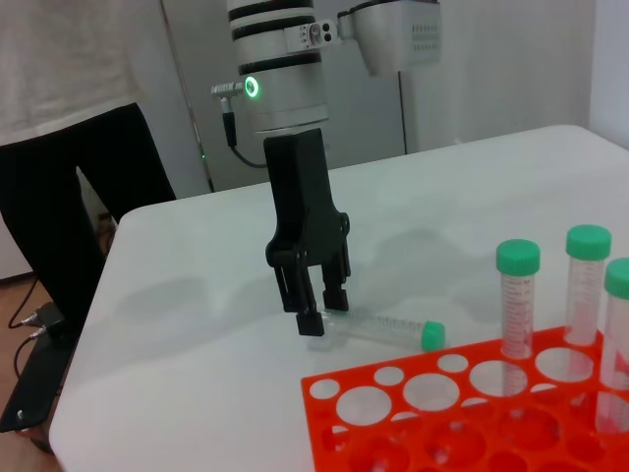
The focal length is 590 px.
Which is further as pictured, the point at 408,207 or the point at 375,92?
the point at 375,92

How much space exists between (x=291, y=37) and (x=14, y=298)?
207.4 centimetres

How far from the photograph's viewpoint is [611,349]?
30.3cm

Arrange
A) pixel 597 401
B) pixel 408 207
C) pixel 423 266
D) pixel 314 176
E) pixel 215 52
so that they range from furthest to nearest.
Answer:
pixel 215 52
pixel 408 207
pixel 423 266
pixel 314 176
pixel 597 401

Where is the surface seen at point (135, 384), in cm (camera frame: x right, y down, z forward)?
(-14.1, 11.2, 45.5)

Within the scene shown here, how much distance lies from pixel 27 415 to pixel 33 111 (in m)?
0.736

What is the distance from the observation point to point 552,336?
352mm

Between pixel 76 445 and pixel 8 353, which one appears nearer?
pixel 76 445

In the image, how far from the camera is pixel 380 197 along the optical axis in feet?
2.293

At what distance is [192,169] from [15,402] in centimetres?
79.6

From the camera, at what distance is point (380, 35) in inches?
13.73

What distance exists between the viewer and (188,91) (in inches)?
66.47

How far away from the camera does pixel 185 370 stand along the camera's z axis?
18.23 inches

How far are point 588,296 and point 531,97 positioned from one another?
2.442ft

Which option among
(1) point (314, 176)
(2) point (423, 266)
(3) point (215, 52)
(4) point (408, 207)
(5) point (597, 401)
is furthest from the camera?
(3) point (215, 52)

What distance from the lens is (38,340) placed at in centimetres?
168.0

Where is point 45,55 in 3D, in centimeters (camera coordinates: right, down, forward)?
(-50.2, -33.2, 109.6)

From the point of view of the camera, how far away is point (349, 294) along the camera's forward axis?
1.726ft

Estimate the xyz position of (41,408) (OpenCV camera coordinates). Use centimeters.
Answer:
(-66.5, 40.7, 143.0)

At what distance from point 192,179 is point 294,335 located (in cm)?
144.2

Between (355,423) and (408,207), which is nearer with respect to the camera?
(355,423)

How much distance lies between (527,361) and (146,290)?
1.221 feet

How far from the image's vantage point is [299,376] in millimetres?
440
